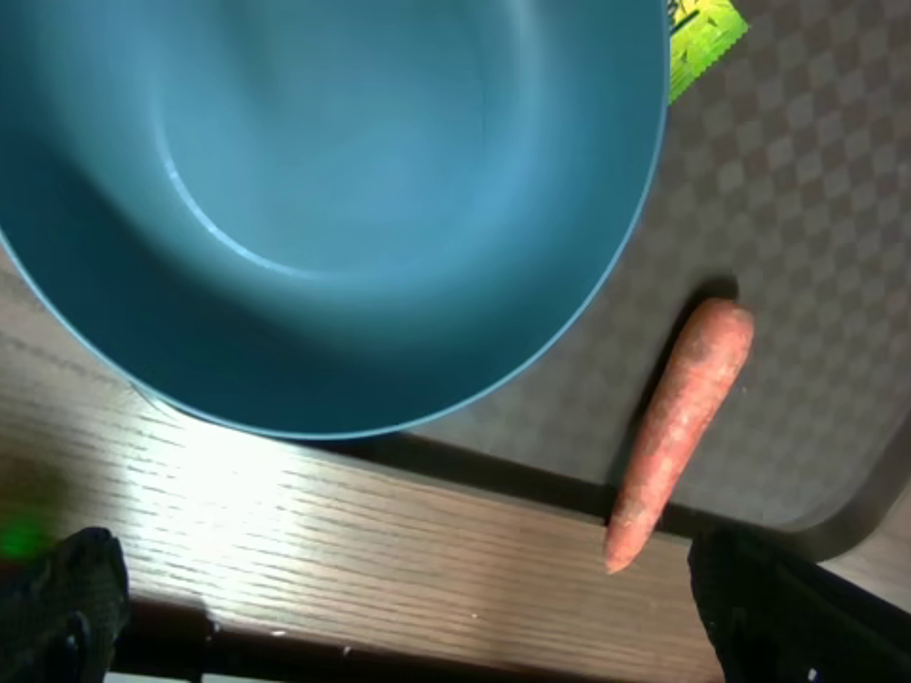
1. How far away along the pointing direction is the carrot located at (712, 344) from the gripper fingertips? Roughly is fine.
16 cm along the approach axis.
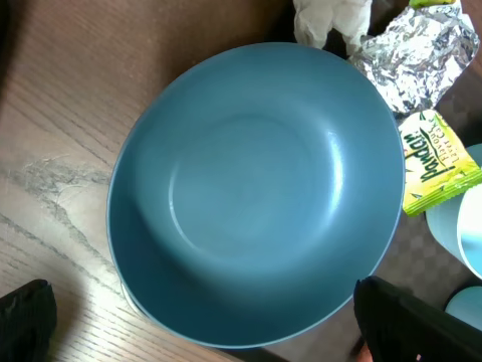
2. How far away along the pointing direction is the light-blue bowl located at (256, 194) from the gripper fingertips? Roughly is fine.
16 cm along the approach axis.
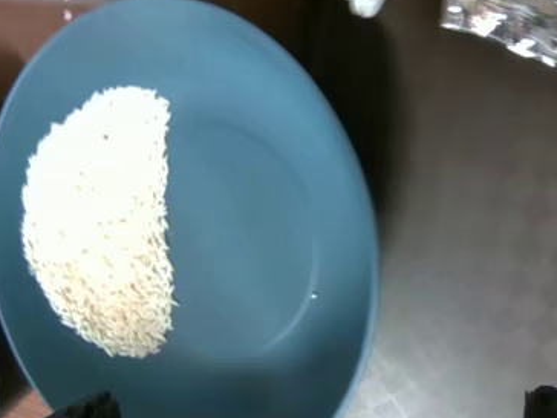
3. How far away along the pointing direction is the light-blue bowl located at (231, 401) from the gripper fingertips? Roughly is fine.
11 cm along the approach axis.
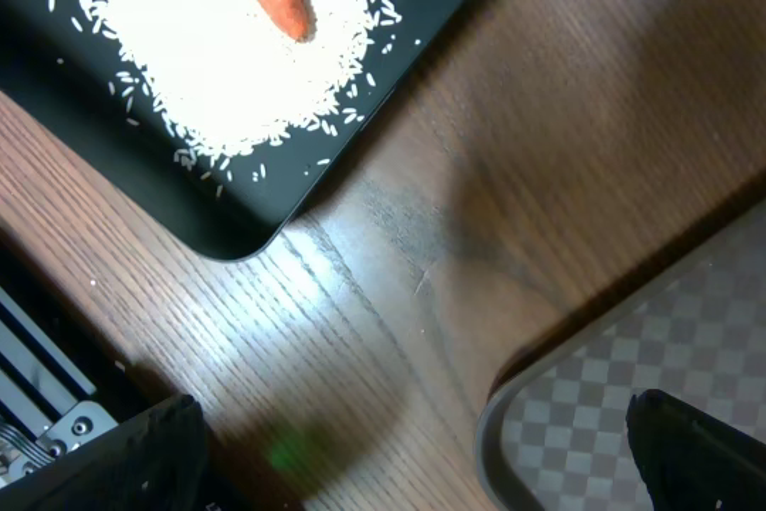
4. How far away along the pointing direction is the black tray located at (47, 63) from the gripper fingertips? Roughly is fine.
17 cm along the approach axis.
